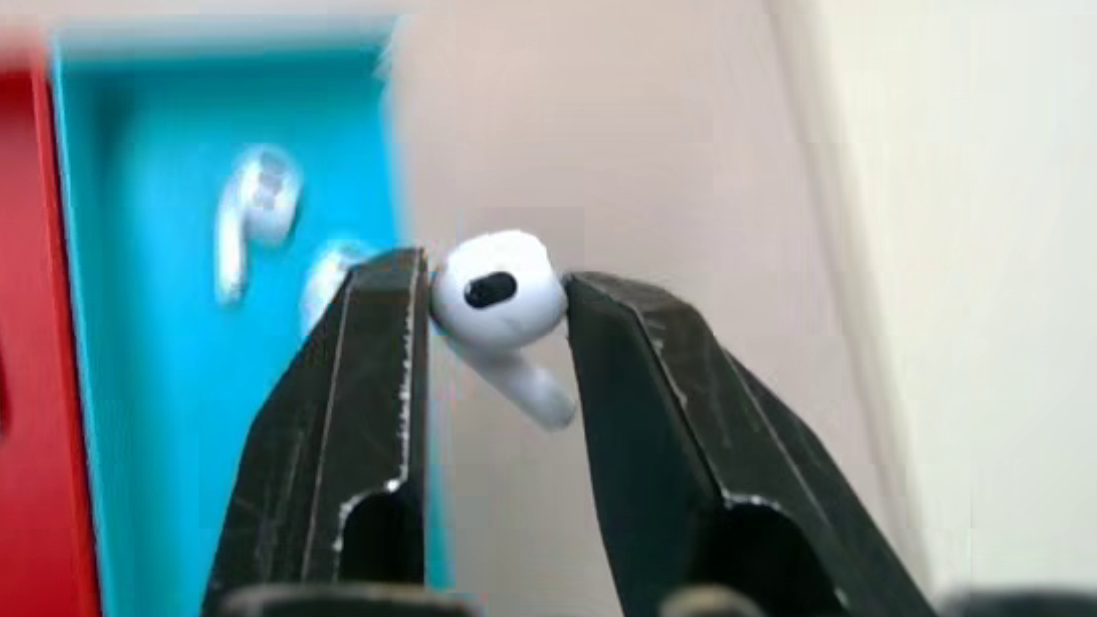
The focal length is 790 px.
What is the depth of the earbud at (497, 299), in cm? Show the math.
Physical size ≈ 2.2 cm
Edge pixels: (492, 234), (506, 396)
Size in the image = √((506 − 492)² + (396 − 234)²) = 163 px
Distance = focal length × physical size / size in the image = 790 × 2.2 / 163 = 10.7 cm
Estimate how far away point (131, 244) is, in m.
0.170
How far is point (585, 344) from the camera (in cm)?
9.3
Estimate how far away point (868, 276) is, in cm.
22.1
